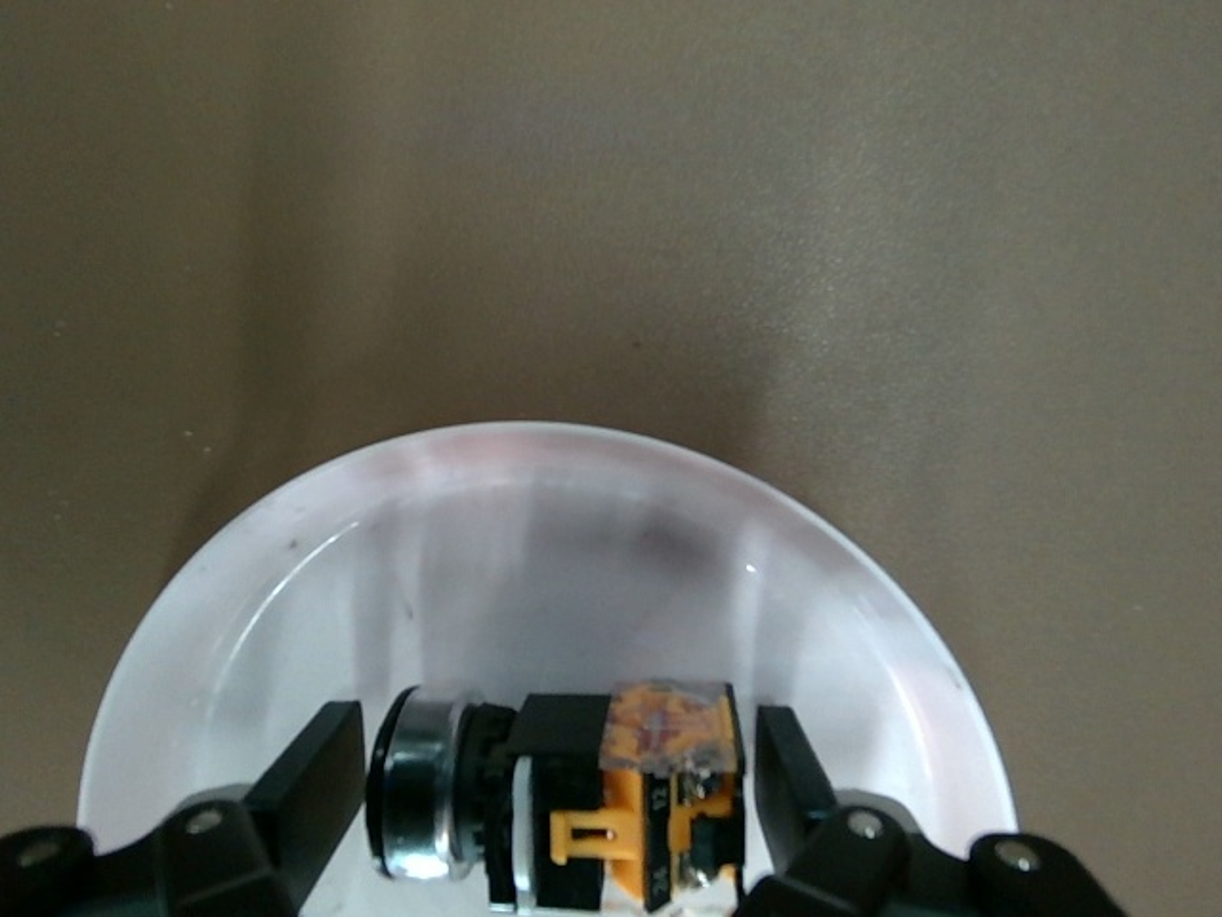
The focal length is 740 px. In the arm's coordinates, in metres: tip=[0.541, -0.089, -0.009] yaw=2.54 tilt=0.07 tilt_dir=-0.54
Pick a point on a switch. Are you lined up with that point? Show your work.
Switch: pixel (631, 805)
Where the gripper would land: (567, 730)
Gap right in the picture ≈ 0.016 m
Gap up in the picture ≈ 0.006 m (measured in the arm's xy plane; from this camera angle, the point appears below the landing spot)
Picture right, in the arm's axes = (cos(yaw), sin(yaw)) = (cos(2.54), sin(2.54)) = (-0.824, 0.566)
Picture up, in the arm's axes = (-sin(yaw), cos(yaw)) = (-0.566, -0.824)
Move = gap right × picture right + gap up × picture up = 0.016 × (-0.824, 0.566) + 0.006 × (-0.566, -0.824) = (-0.017, 0.004) m
Goal = tip + move = (0.541, -0.089) + (-0.017, 0.004) = (0.524, -0.085) m
Length of the move = √((-0.017)² + 0.004²) = 0.017 m
Lined up (within 0.02 m)? 0.017 < 0.02, so yes
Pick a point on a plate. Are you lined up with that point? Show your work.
Plate: pixel (575, 537)
Where the gripper would land: (567, 730)
Gap right in the picture ≈ 0.004 m
Gap up in the picture ≈ 0.045 m
Picture right, in the arm's axes = (cos(yaw), sin(yaw)) = (cos(2.54), sin(2.54)) = (-0.824, 0.566)
Picture up, in the arm's axes = (-sin(yaw), cos(yaw)) = (-0.566, -0.824)
Move = gap right × picture right + gap up × picture up = 0.004 × (-0.824, 0.566) + 0.045 × (-0.566, -0.824) = (-0.029, -0.035) m
Goal = tip + move = (0.541, -0.089) + (-0.029, -0.035) = (0.512, -0.124) m
Length of the move = √((-0.029)² + (-0.035)²) = 0.045 m
Lined up (within 0.02 m)? 0.045 ≥ 0.02, so no
